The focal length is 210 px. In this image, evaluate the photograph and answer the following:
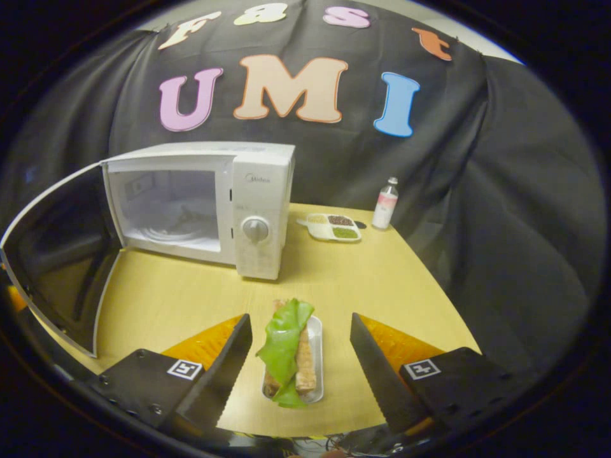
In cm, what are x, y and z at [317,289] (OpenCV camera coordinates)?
(2.4, 13.7, 39.6)

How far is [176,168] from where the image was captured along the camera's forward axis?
0.950 feet

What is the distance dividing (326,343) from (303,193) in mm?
613

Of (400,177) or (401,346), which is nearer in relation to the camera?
(401,346)

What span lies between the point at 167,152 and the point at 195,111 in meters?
0.442

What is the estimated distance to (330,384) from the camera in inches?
8.18

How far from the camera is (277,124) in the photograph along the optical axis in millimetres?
615

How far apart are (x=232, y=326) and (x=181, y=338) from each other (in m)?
0.224

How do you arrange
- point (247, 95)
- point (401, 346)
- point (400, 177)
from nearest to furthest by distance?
1. point (401, 346)
2. point (247, 95)
3. point (400, 177)

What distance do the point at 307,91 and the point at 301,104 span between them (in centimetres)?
6.0

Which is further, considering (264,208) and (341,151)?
(341,151)

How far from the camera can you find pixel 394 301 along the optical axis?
14.97 inches

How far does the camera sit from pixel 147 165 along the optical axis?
28.0 cm

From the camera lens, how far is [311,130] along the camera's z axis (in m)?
0.637

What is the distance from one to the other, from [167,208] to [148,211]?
2.28 inches

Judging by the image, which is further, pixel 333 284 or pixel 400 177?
pixel 400 177

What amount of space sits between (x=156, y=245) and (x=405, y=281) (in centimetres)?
59.7

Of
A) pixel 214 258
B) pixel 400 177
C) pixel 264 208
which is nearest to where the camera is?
pixel 264 208

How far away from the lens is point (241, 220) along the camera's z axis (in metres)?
0.314

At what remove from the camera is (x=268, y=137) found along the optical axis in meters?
0.640

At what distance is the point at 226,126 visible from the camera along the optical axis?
1.943 ft

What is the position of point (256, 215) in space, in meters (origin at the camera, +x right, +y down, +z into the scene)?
(-0.075, -0.023, 0.310)

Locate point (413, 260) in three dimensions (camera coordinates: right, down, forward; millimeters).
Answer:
(317, 103, 536)
